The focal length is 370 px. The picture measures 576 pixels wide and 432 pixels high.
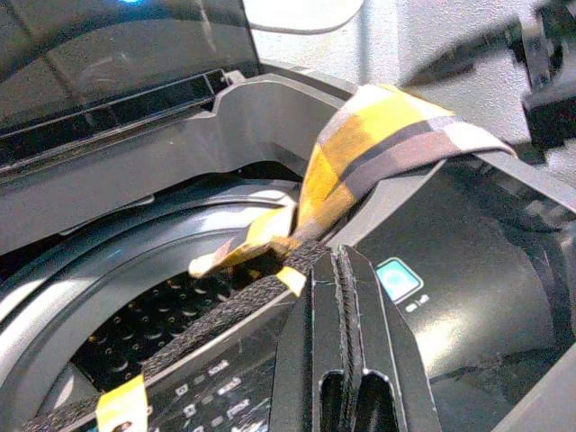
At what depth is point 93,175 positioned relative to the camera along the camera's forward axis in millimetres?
349

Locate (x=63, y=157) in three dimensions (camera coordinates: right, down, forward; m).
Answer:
(-0.206, -0.053, 0.336)

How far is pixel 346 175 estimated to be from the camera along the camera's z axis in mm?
222

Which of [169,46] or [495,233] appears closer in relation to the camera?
[495,233]

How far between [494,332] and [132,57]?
0.376 metres

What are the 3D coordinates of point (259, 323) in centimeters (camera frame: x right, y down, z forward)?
(-1.0, 4.0, 13.3)

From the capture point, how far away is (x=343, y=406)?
69 mm

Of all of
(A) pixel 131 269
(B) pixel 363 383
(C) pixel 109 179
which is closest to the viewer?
(B) pixel 363 383

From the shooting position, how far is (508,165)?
181 mm

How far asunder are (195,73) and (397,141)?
272 mm

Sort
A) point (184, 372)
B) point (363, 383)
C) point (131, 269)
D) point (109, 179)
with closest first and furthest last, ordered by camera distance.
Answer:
point (363, 383), point (184, 372), point (109, 179), point (131, 269)

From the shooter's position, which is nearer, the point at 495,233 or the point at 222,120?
the point at 495,233

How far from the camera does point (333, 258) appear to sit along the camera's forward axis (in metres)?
0.101

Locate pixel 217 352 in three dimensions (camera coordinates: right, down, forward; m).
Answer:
(-0.025, 0.049, 0.129)

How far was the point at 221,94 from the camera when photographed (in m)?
0.385

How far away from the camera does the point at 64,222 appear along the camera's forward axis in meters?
0.359

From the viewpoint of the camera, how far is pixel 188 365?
129 millimetres

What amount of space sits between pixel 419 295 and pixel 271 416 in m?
0.091

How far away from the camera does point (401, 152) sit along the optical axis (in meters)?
0.199

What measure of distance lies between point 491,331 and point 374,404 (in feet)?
0.260

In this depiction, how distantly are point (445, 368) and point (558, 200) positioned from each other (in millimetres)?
96

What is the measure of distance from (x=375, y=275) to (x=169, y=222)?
1.354 ft

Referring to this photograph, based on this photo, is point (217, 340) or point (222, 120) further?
point (222, 120)
